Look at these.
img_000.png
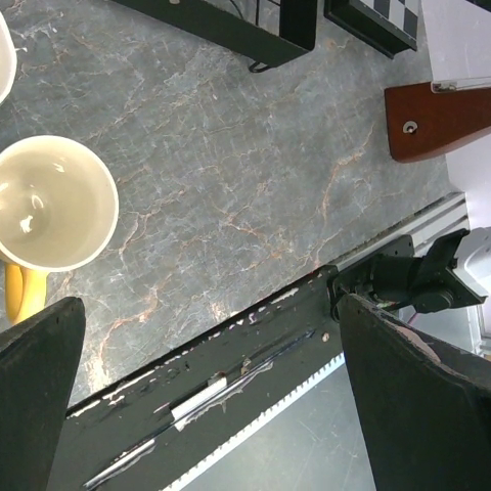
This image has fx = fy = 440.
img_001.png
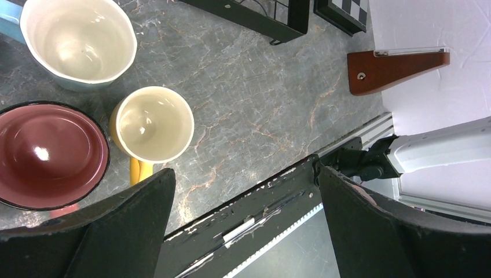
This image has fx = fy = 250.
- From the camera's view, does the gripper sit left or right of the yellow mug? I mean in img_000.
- right
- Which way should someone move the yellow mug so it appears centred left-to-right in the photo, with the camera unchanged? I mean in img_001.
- right
